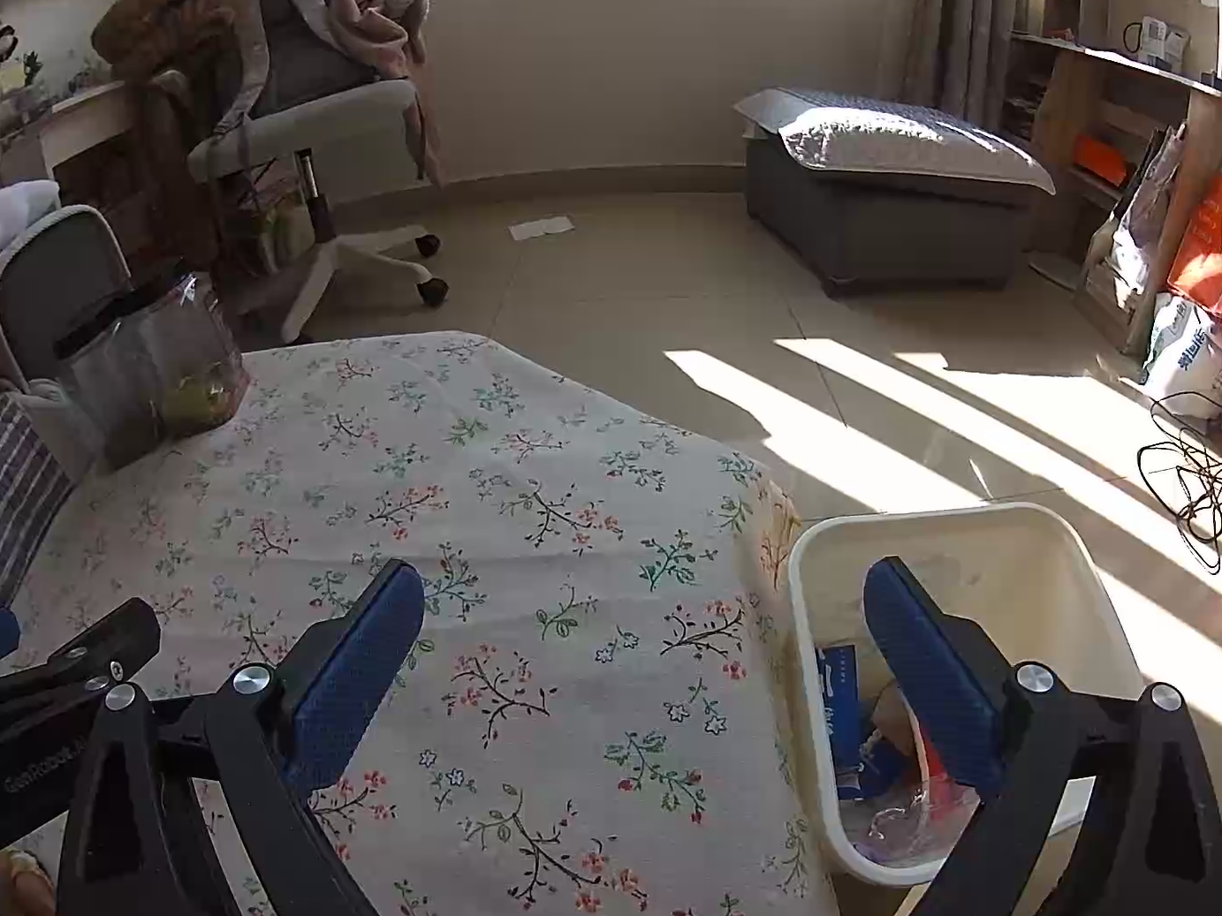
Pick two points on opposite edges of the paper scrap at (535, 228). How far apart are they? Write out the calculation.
Actual size ≈ 16.9 cm
Opposite edges: (510, 233), (571, 221)
Size in pixels = √((571 − 510)² + (233 − 221)²) = 62 px
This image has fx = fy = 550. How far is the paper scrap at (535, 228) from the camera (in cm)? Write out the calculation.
Distance = focal length × actual size ÷ size in pixels = 550 × 16.9 ÷ 62 = 149.9 cm
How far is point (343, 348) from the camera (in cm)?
48.3
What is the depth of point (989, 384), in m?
0.84
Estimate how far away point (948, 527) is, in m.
0.31
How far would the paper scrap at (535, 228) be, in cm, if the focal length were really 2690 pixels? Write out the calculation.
Distance = focal length × actual size ÷ size in pixels = 2690 × 16.9 ÷ 62 = 733.2 cm
